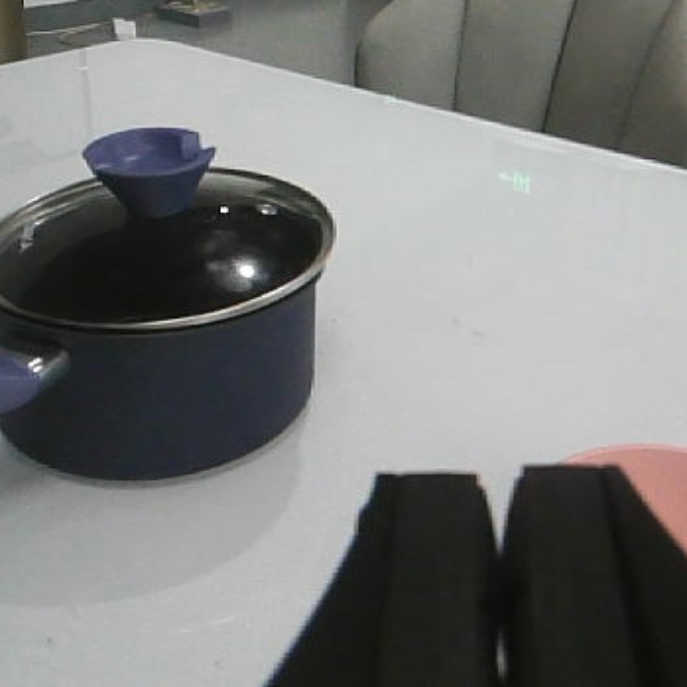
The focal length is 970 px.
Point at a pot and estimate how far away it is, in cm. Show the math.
Position in the image: (142, 300)
Opposite edges: (65, 472), (126, 133)
Size in pixels = √((126 - 65)² + (472 - 133)²) = 344 px
Physical size ≈ 16.2 cm
Distance from the camera = focal length · physical size / size in pixels = 970 · 16.2 / 344 = 45.7 cm
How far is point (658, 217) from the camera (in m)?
0.810
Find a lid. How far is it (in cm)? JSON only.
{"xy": [164, 241], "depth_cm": 47.4}
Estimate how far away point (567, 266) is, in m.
0.712
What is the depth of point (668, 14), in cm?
116.2
